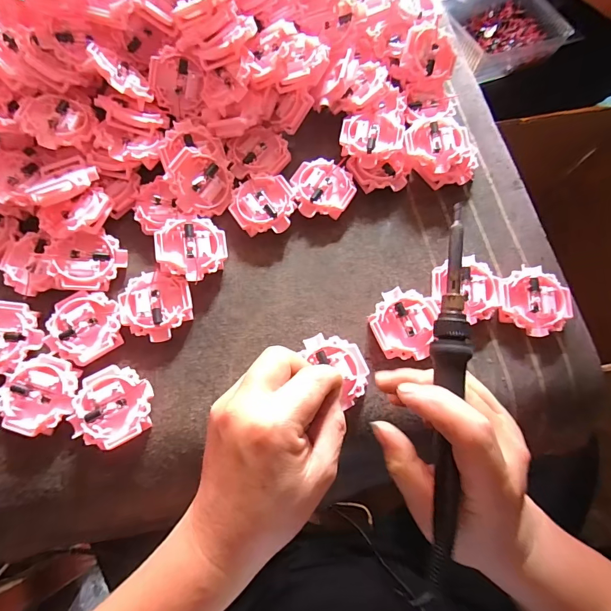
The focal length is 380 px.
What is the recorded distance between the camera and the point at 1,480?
10.17 inches

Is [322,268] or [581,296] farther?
[581,296]

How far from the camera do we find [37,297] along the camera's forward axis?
29.1 cm

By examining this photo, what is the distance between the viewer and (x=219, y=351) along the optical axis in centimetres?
28.8

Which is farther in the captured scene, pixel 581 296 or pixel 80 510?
pixel 581 296

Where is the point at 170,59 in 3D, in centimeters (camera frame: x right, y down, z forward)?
(-11.4, -20.8, 31.8)

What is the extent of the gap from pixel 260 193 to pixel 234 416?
0.185 meters

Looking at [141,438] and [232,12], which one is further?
[232,12]

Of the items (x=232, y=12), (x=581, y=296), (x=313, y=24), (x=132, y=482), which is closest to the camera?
(x=132, y=482)

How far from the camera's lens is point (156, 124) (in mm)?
315

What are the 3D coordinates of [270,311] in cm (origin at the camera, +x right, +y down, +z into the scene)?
(-2.7, 0.4, 29.7)

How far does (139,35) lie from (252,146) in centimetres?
13.9

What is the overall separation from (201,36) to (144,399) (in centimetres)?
28.0

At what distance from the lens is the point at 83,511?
267 millimetres

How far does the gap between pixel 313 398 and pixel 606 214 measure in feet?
2.480

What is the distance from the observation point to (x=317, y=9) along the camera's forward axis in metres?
0.336

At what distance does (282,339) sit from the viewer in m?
0.291

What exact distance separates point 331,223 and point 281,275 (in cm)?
6.3

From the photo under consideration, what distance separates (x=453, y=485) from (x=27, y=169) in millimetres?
383

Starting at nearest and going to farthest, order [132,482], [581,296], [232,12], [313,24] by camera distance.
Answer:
[132,482] → [232,12] → [313,24] → [581,296]

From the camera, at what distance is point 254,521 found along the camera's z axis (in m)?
0.199

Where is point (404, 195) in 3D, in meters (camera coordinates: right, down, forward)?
(0.088, -0.097, 0.333)

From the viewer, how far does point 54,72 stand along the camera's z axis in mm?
297
